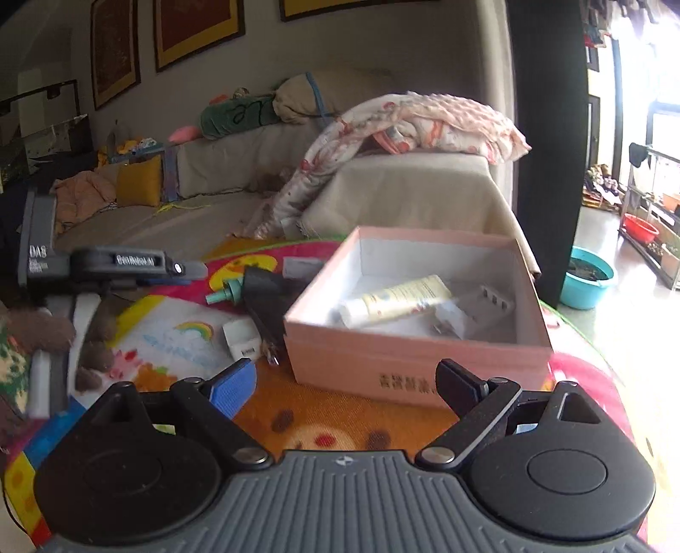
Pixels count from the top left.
Prompt: Which one is more distant from the lens: the white charger cube seen at 242,341 or pixel 459,121?
Response: pixel 459,121

Prompt: Which one is more distant from the lens: the pink blanket seen at 426,118 or the mat seen at 177,336?
Response: pink blanket

Prompt: Which one is more distant from the lens: the cream tube seen at 403,297 or the beige sofa seen at 407,191?
Response: beige sofa

Prompt: Which one is more distant from the lens: the pink cardboard box seen at 407,366 or the grey plastic holder seen at 476,309?
Response: grey plastic holder

Prompt: Which one is more distant from the lens: pixel 448,29 or pixel 508,213?
Response: pixel 448,29

Prompt: Which one is more distant from the lens: pixel 317,407 or pixel 394,162?
Response: pixel 394,162

Prompt: What's the length of the vector from the mat seen at 177,336 to pixel 394,162? Answer in cm. Digits only.
Response: 39.1

